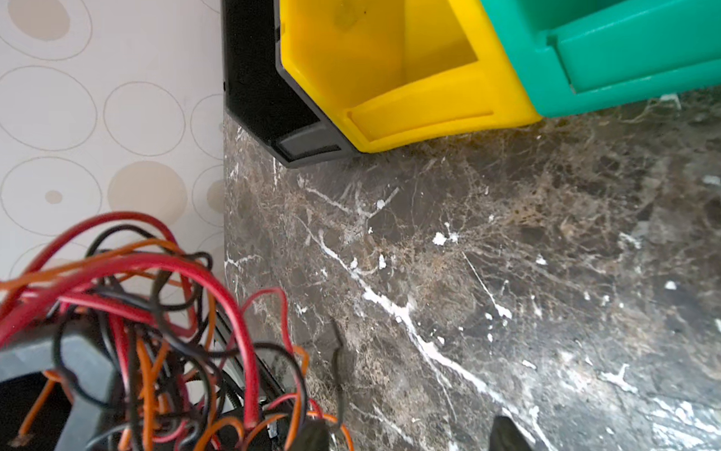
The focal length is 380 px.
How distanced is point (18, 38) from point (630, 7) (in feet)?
2.31

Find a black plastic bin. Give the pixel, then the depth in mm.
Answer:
(250, 36), 305 mm

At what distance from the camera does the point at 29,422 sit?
14.5 centimetres

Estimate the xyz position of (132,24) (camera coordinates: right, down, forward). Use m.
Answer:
(-0.330, -0.278, 0.603)

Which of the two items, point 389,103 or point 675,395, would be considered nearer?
point 675,395

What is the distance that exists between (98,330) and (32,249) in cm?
59.6

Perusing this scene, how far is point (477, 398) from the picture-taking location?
202 millimetres

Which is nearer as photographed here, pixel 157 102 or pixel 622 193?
pixel 622 193

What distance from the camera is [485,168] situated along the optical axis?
0.19 meters

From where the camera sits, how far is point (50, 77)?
569 mm

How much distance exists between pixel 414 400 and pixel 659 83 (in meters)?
0.22

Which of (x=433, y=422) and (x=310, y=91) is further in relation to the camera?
(x=433, y=422)

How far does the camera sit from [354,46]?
0.697ft

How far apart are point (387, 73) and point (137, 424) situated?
195 millimetres

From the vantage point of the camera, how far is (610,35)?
97 mm

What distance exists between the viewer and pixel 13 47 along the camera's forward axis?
21.56 inches

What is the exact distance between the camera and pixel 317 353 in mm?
374

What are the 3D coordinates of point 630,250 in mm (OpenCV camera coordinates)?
(105, 9, 132)
